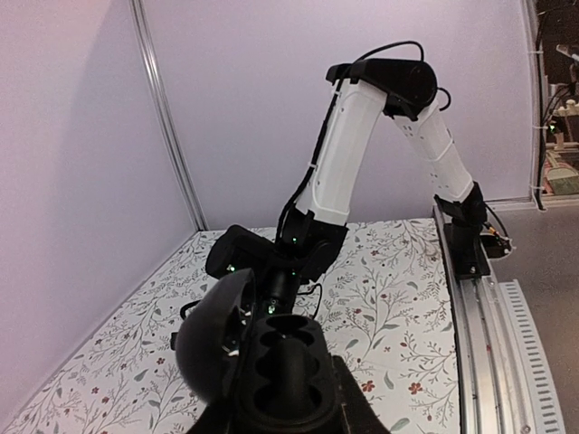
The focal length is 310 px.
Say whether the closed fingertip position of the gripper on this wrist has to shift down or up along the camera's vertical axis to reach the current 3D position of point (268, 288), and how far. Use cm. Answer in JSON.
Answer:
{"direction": "down", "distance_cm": 4.1}

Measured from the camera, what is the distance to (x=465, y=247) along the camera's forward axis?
0.523 m

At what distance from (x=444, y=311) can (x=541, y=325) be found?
166 mm

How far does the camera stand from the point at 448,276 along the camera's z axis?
1.685ft

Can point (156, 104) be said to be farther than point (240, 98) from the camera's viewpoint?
Yes

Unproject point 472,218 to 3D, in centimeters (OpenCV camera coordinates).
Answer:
(32.7, 0.9, 47.6)

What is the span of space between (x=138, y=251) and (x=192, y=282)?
201mm

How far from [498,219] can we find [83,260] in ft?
3.205

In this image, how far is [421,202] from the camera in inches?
30.13

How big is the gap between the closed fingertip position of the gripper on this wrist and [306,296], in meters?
0.485

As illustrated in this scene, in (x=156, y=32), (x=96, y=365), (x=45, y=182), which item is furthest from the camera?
(x=156, y=32)

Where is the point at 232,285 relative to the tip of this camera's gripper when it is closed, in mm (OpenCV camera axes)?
(-18, -28, 5)

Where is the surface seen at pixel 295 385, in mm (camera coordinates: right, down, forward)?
(2, 39, 63)

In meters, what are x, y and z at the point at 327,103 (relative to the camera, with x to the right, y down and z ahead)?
(0.103, -0.274, 0.737)

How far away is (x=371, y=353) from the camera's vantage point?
405mm

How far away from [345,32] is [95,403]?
924mm

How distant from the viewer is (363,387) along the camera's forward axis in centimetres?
35.6

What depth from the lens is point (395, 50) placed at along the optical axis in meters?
0.619

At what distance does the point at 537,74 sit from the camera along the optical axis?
0.504 meters

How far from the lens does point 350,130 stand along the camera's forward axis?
0.353 meters

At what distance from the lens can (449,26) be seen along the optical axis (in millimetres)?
555

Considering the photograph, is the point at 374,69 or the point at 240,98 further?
the point at 240,98

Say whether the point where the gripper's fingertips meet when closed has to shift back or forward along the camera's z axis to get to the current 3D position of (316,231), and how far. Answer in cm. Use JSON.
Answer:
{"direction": "forward", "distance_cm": 27.4}

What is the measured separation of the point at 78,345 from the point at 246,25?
2.891 feet

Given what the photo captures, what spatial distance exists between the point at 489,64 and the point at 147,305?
978 mm

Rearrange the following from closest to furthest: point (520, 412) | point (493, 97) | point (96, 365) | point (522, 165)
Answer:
1. point (520, 412)
2. point (96, 365)
3. point (493, 97)
4. point (522, 165)
